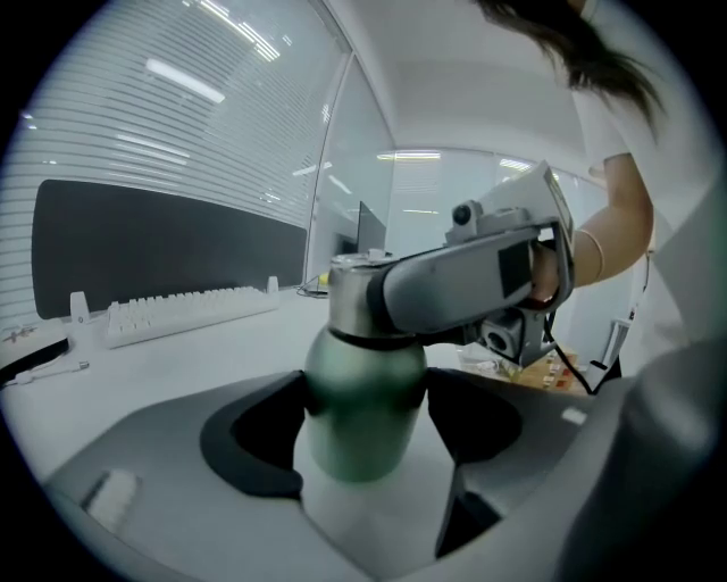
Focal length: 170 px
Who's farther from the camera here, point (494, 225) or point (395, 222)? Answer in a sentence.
Point (395, 222) is more distant.
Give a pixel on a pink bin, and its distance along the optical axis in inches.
I'd need a view that shows the pink bin, and this one doesn't.
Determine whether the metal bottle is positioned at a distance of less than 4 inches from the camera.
yes
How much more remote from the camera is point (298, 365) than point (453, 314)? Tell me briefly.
5.7 inches.
